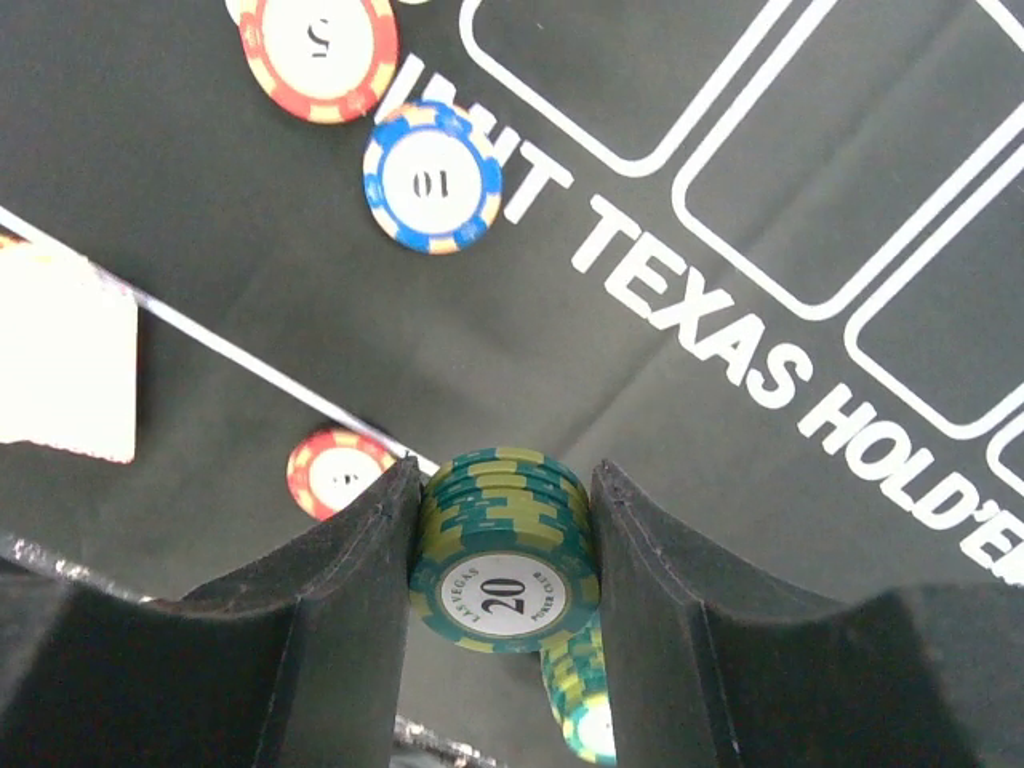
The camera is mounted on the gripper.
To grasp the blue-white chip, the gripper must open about four centimetres.
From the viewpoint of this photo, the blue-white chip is eighteen centimetres away.
